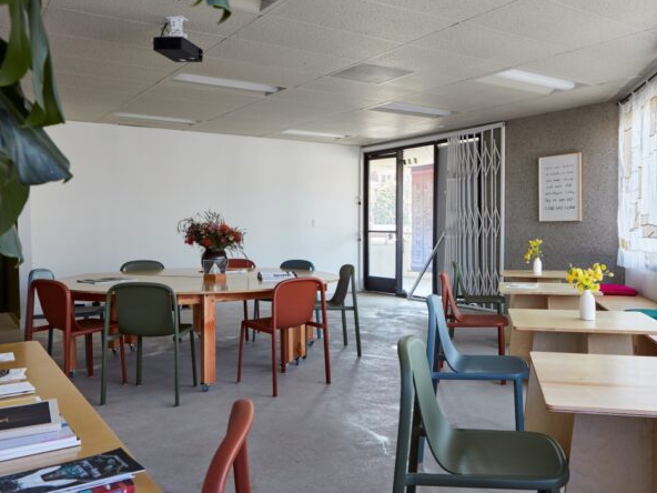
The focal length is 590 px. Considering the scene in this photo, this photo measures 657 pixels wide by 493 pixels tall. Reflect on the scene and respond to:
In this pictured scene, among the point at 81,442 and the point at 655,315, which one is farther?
the point at 655,315

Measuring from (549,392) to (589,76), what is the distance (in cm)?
421

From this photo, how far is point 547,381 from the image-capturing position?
1791mm

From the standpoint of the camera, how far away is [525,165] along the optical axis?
7070 millimetres

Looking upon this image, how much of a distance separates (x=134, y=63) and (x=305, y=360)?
2824 millimetres

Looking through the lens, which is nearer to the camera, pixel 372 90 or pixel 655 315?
pixel 655 315

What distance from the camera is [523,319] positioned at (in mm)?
3056

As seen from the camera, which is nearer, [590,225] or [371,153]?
[590,225]

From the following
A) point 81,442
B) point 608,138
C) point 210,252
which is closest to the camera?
point 81,442

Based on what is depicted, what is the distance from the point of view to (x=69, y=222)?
24.8 ft

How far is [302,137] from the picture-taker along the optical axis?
29.3ft

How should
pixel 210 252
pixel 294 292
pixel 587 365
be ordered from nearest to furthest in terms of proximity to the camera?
pixel 587 365, pixel 294 292, pixel 210 252

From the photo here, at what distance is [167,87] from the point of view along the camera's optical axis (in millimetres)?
5731

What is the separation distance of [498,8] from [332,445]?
8.96 ft

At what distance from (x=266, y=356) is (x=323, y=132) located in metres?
4.21

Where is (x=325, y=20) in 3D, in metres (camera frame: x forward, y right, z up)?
(3.82, -0.02, 1.45)

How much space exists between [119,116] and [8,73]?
283 inches

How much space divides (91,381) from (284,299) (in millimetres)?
1623

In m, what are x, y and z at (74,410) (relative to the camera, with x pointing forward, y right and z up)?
(1.51, -0.63, -0.41)

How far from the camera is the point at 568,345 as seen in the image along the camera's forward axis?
3.36 m

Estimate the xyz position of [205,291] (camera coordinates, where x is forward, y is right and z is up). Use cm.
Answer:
(415, -85, -31)

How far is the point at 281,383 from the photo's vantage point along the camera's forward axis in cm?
435

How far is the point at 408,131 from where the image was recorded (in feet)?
27.4
